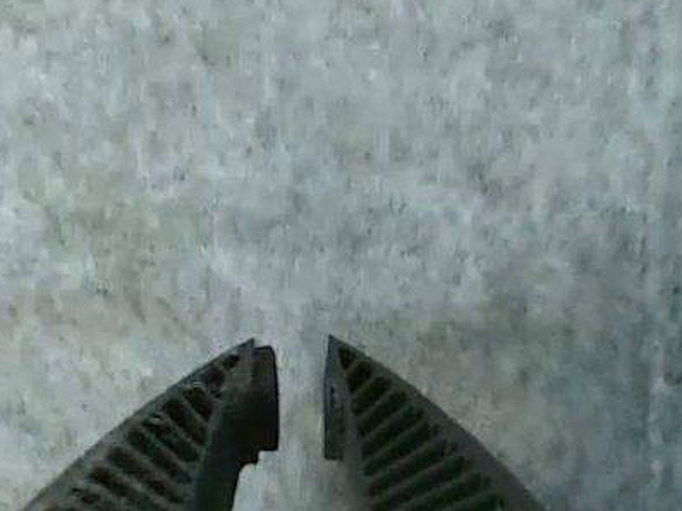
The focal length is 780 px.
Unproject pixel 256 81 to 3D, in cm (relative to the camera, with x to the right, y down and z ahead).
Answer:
(-1.6, -3.2, 14.6)

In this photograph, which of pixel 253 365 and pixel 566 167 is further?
pixel 566 167

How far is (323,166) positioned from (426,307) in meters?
0.03

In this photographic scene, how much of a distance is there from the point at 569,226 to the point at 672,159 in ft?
0.07

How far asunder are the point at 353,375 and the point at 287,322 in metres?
0.02

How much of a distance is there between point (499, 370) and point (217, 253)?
0.181ft

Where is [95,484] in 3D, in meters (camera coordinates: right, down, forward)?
(-0.031, 0.029, 0.097)

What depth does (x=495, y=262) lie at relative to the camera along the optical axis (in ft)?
0.47

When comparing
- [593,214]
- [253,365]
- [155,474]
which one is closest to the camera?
[155,474]

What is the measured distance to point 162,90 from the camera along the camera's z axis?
147mm

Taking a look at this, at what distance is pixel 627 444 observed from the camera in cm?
14.0

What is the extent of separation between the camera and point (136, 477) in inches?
3.93

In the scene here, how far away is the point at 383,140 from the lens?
14.5 centimetres

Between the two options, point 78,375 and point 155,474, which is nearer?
point 155,474

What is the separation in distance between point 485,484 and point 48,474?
0.272 ft

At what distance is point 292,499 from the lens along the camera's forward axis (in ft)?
0.46

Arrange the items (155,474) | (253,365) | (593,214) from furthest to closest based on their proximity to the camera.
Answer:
(593,214) > (253,365) > (155,474)

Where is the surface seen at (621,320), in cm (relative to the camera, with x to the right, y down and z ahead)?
(5.0, 1.2, 14.2)

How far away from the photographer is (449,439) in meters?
0.11

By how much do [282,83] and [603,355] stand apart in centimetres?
7.6

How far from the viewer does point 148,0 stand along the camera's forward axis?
0.15 m

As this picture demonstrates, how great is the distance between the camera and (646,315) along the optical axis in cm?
14.3

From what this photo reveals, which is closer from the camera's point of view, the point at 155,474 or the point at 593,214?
the point at 155,474
